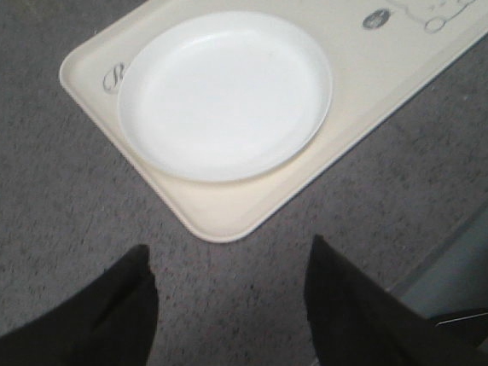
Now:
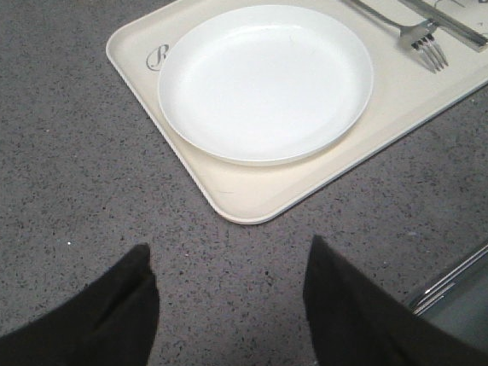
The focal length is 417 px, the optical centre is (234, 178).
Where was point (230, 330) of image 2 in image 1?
[223, 352]
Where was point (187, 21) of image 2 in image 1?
[141, 36]
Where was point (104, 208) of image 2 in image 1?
[82, 241]
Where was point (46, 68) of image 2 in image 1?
[2, 101]
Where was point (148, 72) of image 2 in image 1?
[105, 95]
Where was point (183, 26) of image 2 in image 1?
[137, 42]
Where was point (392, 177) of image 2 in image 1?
[362, 175]
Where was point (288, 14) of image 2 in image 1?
[242, 18]
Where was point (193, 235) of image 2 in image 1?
[175, 258]
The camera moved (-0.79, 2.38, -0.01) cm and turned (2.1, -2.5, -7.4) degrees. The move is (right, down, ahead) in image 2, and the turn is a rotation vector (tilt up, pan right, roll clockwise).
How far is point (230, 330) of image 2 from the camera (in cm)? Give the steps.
Match in image 1: (223, 352)
Lens distortion: small
Corrected for the turn = (223, 352) rotated by (-2.1, 2.5, 7.4) degrees = (217, 368)
Disparity in y = 368 - 330 = 38 px
Pixels from centre = 368 - 178 = 190 px
Depth = (focal length * move down - pixels from centre * move ahead) / disparity = (417 * 2.38 - 190 * (-0.01)) / 38 = (992.46 - (-1.9)) / 38 = 994.36 / 38 = 26.2 cm
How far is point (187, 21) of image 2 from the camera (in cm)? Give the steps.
Match in image 1: (141, 36)
Lens distortion: small
Corrected for the turn = (141, 36) rotated by (-2.1, 2.5, 7.4) degrees = (179, 44)
Disparity in y = 44 - 21 = 23 px
Pixels from centre = 44 - 178 = -134 px
Depth = (focal length * move down - pixels from centre * move ahead) / disparity = (417 * 2.38 - (-134) * (-0.01)) / 23 = (992.46 - 1.34) / 23 = 991.12 / 23 = 43.1 cm
